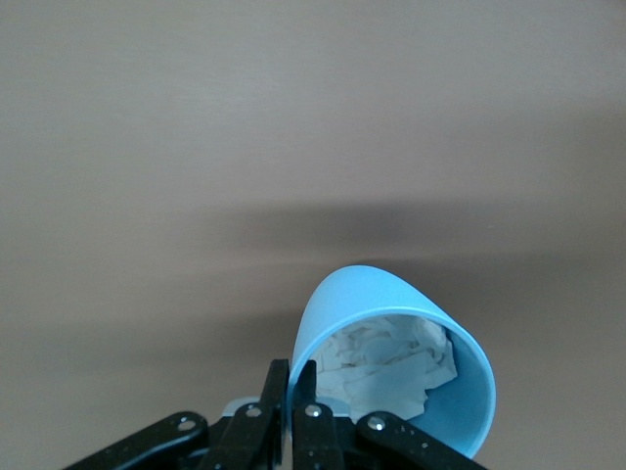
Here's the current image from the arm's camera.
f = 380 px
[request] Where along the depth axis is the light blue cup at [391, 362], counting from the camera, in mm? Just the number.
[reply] 186
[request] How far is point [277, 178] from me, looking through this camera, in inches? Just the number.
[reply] 9.8
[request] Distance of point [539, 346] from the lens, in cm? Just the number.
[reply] 28.5
